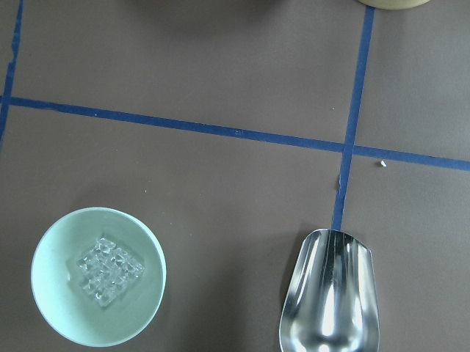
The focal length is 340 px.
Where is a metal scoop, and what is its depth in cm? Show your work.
Pixel: (330, 314)
Opposite edges: (288, 290), (374, 290)
Size in pixels = 374 - 288 = 86 px
Real size: about 9.1 cm
Depth = focal length * real size / size in pixels = 340 * 9.1 / 86 = 36.0 cm
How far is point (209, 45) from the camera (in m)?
0.38
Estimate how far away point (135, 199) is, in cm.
38.7
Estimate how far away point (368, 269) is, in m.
0.36
